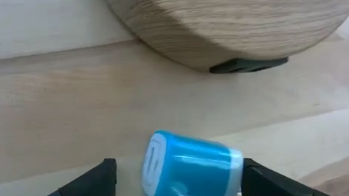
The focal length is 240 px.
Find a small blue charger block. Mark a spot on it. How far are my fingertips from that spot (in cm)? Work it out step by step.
Where the fingertips would meet: pixel (178, 168), depth: about 11.0 cm
Small blue charger block: pixel (191, 179), depth: about 8.8 cm
Ahead = object depth - fingertip depth = 8.8 - 11.0 = -2.2 cm
Right of the fingertips: about 0.3 cm
Down from the fingertips: about 0.0 cm
Total distance = sqrt(ahead^2 + right^2 + down^2) = sqrt((-2.2)^2 + 0.3^2 + 0.0^2) = 2.2 cm
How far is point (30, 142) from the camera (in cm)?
9.5
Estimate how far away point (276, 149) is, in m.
0.13
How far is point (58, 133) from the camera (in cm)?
9.8
